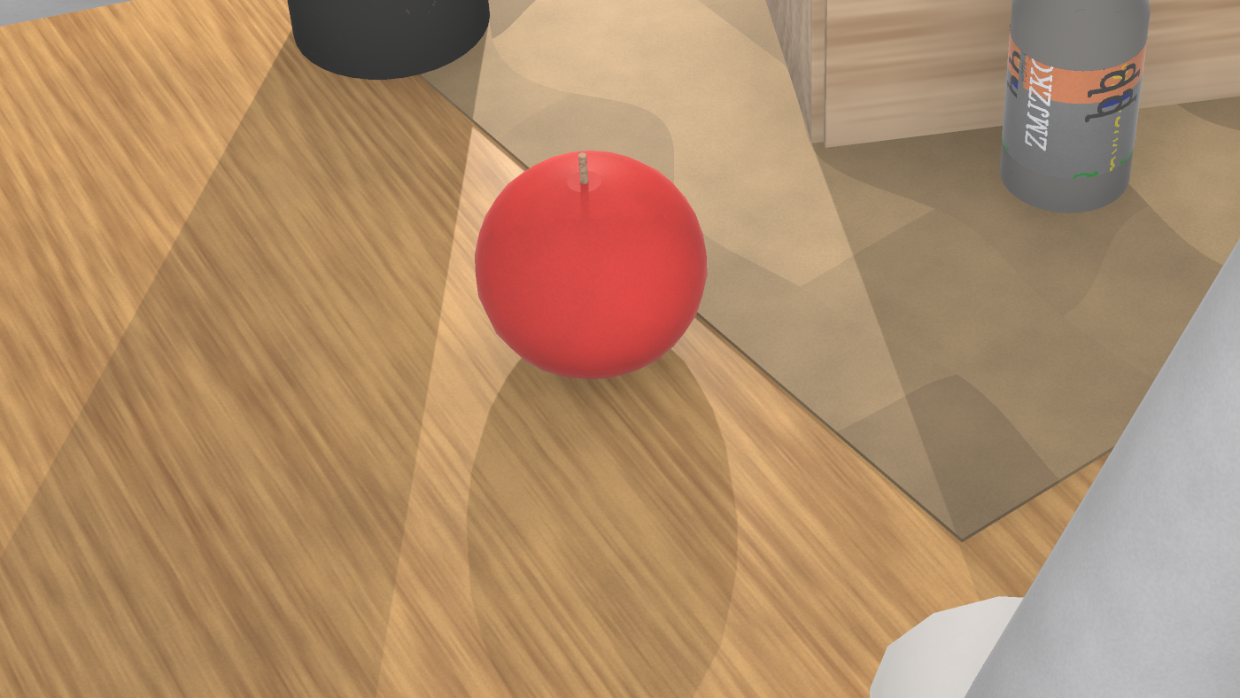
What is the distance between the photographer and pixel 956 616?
0.514 meters

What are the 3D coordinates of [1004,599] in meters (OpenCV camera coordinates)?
(0.084, 0.055, 0.511)

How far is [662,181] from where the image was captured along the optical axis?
730mm

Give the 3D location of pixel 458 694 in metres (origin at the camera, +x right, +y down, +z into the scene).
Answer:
(-0.046, 0.097, 0.660)

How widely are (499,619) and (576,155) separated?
15.1 centimetres

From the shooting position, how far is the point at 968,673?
0.501 m

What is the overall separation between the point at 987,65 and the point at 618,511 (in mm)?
224

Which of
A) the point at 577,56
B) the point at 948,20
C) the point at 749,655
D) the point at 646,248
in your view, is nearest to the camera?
the point at 749,655

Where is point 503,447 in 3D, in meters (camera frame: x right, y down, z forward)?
(-0.036, 0.031, 0.731)

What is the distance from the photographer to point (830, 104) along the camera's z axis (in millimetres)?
819

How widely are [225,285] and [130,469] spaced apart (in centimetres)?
8.8

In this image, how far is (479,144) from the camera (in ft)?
2.774

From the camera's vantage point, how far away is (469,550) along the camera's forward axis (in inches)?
27.56

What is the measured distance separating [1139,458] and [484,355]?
370mm

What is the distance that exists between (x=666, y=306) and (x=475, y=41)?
0.211m

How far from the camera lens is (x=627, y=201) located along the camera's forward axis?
714 mm

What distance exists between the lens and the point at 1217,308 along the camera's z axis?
39.9 cm

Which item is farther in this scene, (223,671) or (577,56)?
(577,56)

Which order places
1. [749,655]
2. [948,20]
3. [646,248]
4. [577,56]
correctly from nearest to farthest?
[749,655]
[646,248]
[948,20]
[577,56]

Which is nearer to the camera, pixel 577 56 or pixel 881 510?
pixel 881 510

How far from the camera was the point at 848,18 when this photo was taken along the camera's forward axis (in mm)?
795

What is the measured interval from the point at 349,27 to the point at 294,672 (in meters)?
0.285

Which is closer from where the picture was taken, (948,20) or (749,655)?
(749,655)
